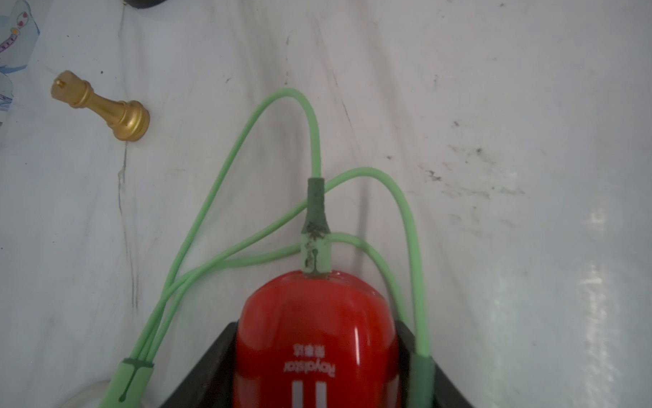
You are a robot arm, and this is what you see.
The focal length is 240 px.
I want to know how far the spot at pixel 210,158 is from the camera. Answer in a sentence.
It's 5.8 in away.
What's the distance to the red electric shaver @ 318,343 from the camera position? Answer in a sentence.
It's 2.6 in away.
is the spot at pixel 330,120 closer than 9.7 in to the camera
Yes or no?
yes
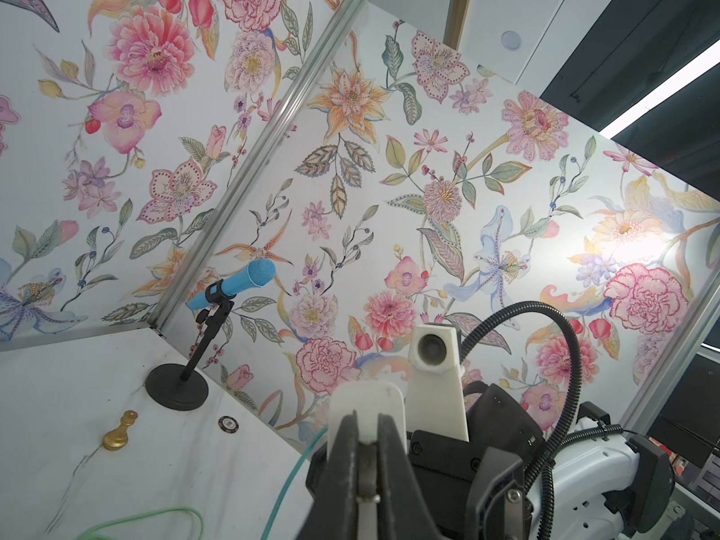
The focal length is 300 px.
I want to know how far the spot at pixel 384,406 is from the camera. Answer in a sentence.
It's 3.6 in away.
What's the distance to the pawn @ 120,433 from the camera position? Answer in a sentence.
It's 17.5 in away.
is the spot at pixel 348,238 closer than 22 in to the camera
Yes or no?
no
